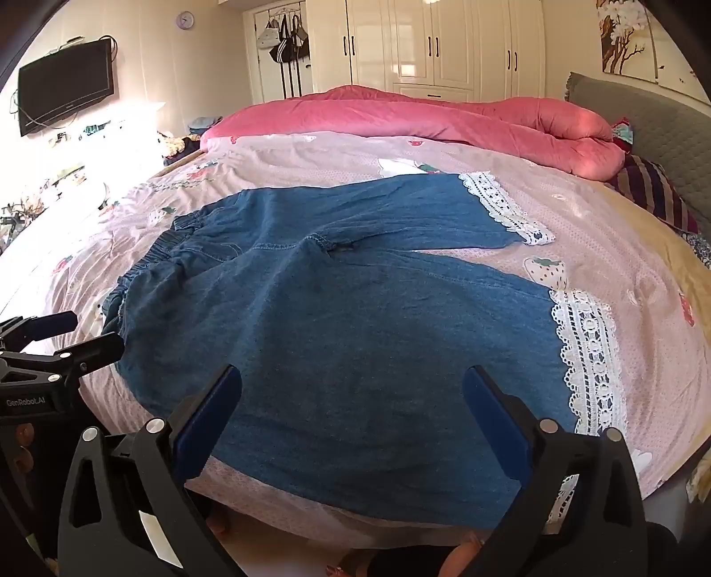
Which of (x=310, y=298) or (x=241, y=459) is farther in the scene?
(x=310, y=298)

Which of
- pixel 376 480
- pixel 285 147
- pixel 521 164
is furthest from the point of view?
pixel 285 147

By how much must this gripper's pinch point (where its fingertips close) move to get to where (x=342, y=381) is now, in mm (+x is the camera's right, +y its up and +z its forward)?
(-8, -18, 34)

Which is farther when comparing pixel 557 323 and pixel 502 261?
pixel 502 261

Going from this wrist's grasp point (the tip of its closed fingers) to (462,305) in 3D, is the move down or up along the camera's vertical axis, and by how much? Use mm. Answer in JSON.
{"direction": "up", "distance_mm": 27}

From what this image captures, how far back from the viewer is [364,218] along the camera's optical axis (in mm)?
281

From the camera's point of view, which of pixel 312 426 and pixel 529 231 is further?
pixel 529 231

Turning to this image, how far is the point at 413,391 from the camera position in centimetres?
15.5

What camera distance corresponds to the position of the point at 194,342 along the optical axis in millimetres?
185

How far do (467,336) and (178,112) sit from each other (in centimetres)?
275.2

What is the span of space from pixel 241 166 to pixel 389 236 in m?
0.485

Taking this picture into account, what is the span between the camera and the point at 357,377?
16.4 centimetres

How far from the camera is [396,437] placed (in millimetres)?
138

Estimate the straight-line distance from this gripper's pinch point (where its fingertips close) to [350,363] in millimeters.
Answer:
43

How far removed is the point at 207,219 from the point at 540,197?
1.776 feet

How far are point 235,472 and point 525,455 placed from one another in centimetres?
15.9

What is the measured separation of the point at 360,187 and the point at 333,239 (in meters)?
0.178

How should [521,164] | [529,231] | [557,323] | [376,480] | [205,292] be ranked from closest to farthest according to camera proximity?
[376,480] < [557,323] < [205,292] < [529,231] < [521,164]

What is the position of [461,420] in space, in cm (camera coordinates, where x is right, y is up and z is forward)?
(6.4, -7.5, 13.8)

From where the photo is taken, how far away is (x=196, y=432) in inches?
2.54

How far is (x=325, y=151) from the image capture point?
57.5 cm

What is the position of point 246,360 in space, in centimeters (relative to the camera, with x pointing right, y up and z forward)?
(-7.2, -4.5, 17.0)

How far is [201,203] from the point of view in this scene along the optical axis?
424 millimetres

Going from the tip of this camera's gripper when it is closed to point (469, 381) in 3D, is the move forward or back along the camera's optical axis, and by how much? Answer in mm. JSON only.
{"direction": "back", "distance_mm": 29}

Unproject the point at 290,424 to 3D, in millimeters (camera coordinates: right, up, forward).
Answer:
(-37, -78, 144)

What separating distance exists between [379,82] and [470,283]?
108.04 inches

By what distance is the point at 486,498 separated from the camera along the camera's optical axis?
0.111m
